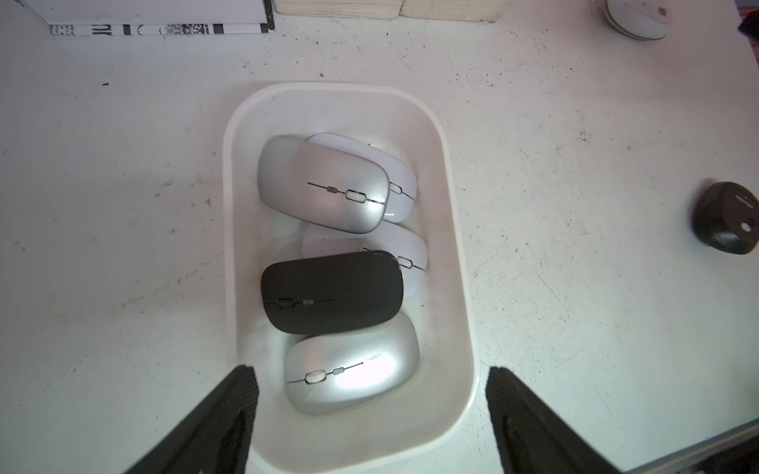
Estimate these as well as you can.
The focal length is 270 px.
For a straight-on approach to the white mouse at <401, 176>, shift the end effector 0.019 m to the right and 0.022 m up.
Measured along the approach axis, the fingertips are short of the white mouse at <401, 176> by 0.176 m.
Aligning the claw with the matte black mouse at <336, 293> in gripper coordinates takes 0.034 m to the left and 0.040 m down.
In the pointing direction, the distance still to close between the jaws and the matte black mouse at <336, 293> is 0.097 m.
